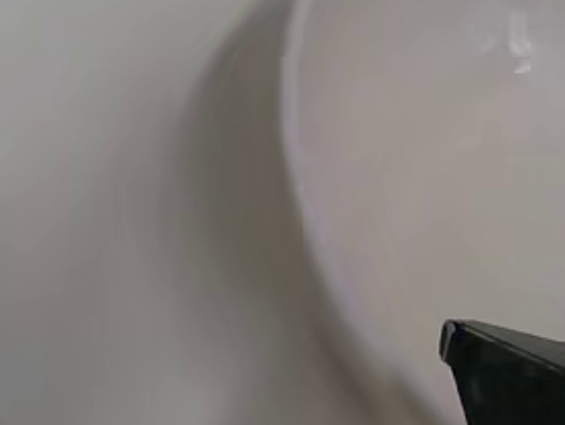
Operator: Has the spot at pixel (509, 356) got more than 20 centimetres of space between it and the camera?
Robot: Nope
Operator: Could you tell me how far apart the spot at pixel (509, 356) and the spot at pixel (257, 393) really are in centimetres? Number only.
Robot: 6.8
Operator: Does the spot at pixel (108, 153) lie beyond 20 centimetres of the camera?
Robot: Nope
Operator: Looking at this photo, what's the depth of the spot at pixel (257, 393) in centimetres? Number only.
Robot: 15.1
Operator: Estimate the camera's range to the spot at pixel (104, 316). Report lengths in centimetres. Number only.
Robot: 15.3
